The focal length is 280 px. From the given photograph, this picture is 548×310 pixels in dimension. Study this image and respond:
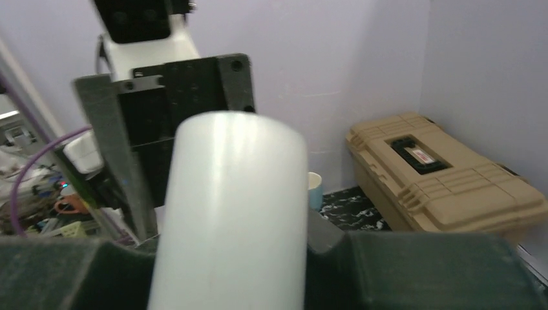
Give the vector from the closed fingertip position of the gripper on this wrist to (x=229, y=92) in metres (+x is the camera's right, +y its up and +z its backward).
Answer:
(-0.022, 0.061, -0.036)

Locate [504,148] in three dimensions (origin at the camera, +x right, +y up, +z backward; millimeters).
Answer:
(531, 21, -640)

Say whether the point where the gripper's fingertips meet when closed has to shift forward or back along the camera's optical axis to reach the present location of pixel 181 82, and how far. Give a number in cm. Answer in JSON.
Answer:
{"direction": "forward", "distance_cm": 3.5}

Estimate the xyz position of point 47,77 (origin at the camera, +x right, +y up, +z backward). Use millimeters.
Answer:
(-538, 191, -656)

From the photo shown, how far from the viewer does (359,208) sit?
2.776 feet

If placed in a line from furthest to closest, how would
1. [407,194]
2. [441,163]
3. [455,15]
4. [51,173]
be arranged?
[51,173] → [455,15] → [441,163] → [407,194]

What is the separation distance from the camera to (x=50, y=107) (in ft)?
2.259

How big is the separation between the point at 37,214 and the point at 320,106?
1.133 m

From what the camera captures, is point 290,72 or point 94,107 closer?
point 94,107

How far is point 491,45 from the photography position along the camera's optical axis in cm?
61.3

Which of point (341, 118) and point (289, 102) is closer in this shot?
point (289, 102)

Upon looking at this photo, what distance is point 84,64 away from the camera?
0.657 m

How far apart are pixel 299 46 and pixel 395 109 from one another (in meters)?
0.371

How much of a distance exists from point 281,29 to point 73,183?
21.97 inches

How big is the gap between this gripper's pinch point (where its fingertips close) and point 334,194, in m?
0.805

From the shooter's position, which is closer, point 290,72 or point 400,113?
point 290,72

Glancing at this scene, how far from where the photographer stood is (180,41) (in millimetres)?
202

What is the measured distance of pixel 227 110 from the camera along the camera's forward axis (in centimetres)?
19.2

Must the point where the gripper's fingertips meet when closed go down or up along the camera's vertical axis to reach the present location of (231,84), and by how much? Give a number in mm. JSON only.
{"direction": "up", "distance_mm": 66}

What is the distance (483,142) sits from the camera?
2.268 feet

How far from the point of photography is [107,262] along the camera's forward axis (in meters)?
0.036

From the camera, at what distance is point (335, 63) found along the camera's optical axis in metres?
0.764

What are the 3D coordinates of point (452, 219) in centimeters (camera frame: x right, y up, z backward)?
(32.1, -11.1, -50.2)

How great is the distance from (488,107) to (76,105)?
100.6cm

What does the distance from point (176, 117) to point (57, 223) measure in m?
1.122

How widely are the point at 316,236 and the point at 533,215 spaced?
2.097ft

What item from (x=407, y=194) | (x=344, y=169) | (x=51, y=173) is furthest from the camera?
(x=51, y=173)
